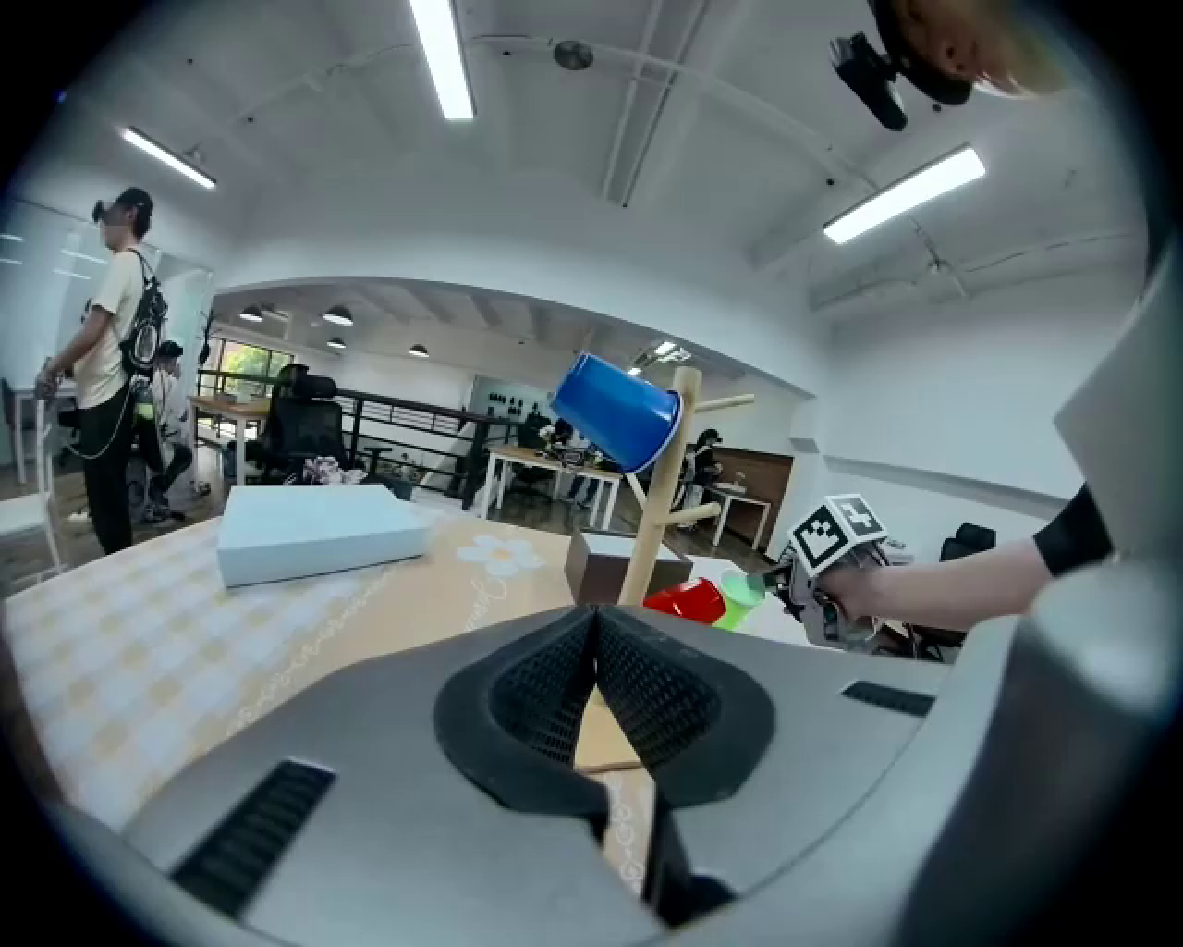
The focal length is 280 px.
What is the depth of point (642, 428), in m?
0.17
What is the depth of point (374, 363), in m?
4.26
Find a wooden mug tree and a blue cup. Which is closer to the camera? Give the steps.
Wooden mug tree: at (655, 507), depth ~ 21.6 cm
Blue cup: at (621, 413), depth ~ 17.3 cm
Compare the depths: 17.3 < 21.6
Closer to the camera: blue cup
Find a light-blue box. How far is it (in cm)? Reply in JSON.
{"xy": [335, 541], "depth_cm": 31.8}
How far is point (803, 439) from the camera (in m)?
3.16
